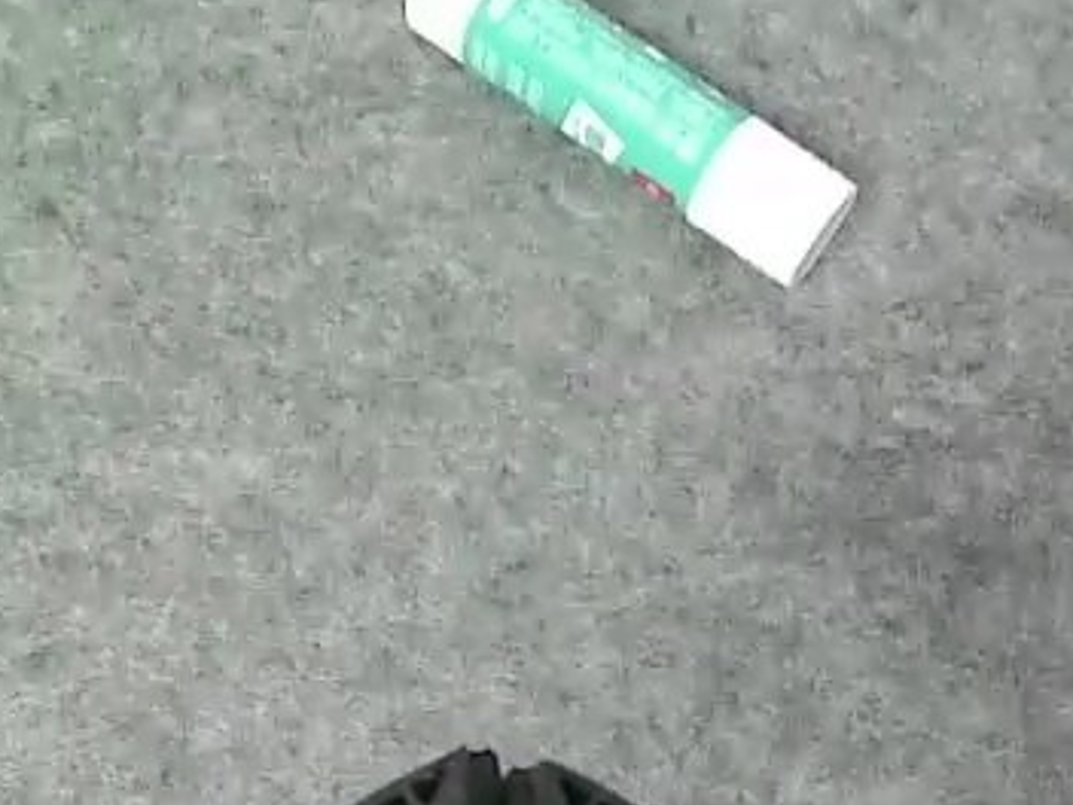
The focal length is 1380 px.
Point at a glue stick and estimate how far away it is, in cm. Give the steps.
Location: (629, 99)
Opposite edges: (590, 149), (657, 51)
Span in pixels = √((657 - 590)² + (149 - 51)²) = 119 px
Real span ≈ 1.9 cm
Depth = focal length · real span / span in pixels = 1380 · 1.9 / 119 = 22.0 cm
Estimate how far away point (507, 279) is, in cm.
24.6
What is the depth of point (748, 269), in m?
0.24
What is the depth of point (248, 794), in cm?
23.4
